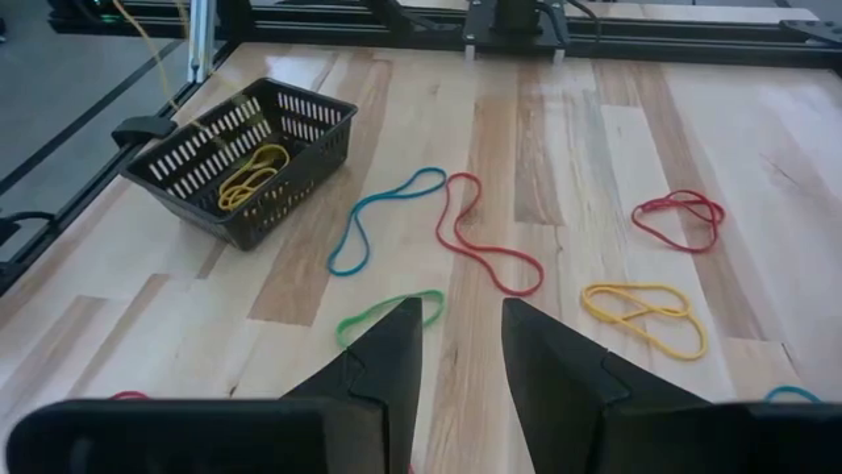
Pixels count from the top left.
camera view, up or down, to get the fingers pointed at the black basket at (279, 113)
up
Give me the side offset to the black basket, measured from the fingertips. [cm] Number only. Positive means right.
-14.8
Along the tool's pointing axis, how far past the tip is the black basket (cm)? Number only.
32.4
